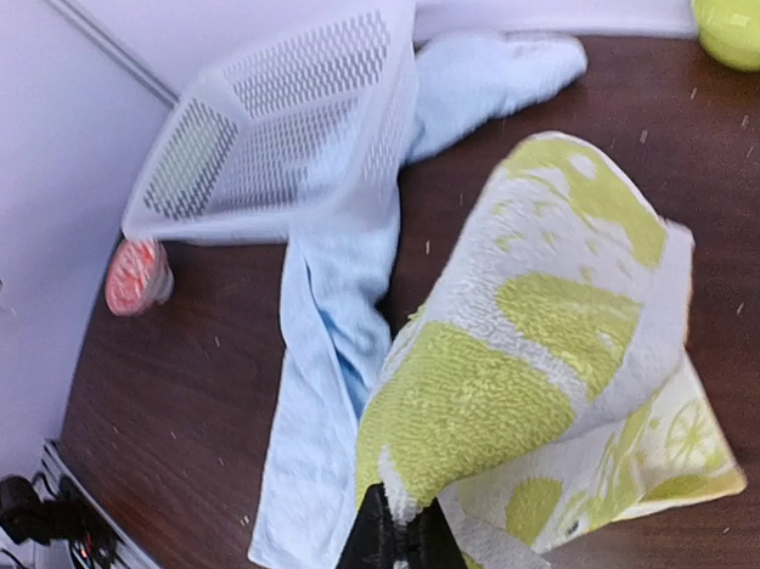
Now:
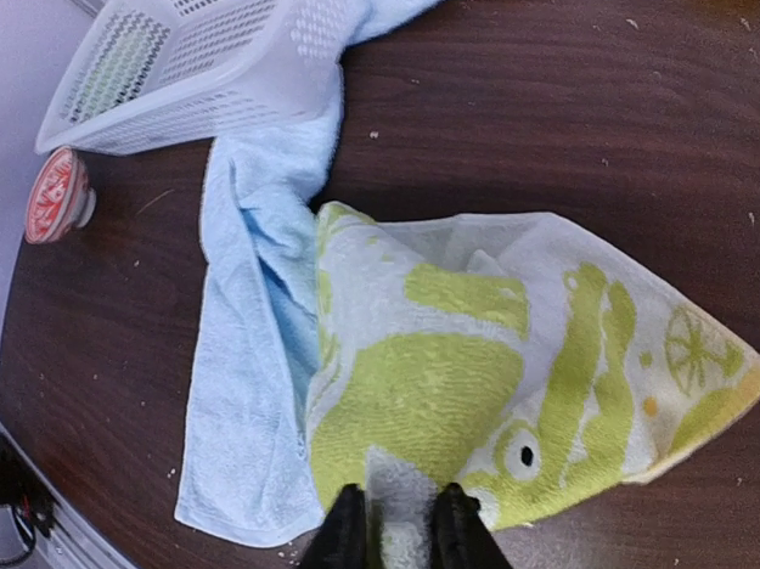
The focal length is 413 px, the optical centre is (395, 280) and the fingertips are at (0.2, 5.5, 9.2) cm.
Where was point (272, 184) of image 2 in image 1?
[345, 288]
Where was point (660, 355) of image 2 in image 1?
[665, 427]
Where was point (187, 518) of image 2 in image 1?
[259, 558]
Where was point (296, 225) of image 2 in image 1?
[367, 326]
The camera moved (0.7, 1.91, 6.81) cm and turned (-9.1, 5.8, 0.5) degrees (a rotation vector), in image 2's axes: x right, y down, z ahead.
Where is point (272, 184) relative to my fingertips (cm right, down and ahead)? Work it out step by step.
In image 1: (345, 288)
Lens distortion: too large to triangulate
Depth ≈ 25.2 cm
Right of the camera ≈ -7.8 cm
Down from the camera ≈ -6.2 cm
From the fingertips = (right, down, depth) − fingertips = (-7.8, -6.2, 25.2) − (0.2, 5.5, 9.2) = (-8.0, -11.7, 16.0) cm
If I closed now, would that point be between the fingertips? no
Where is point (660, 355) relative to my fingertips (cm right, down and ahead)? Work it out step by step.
In image 1: (665, 427)
Lens distortion: too large to triangulate
Depth ≈ 18.0 cm
Right of the camera ≈ 13.7 cm
Down from the camera ≈ 3.9 cm
From the fingertips = (right, down, depth) − fingertips = (13.7, 3.9, 18.0) − (0.2, 5.5, 9.2) = (13.5, -1.6, 8.8) cm
If I closed now, would that point be between the fingertips? no
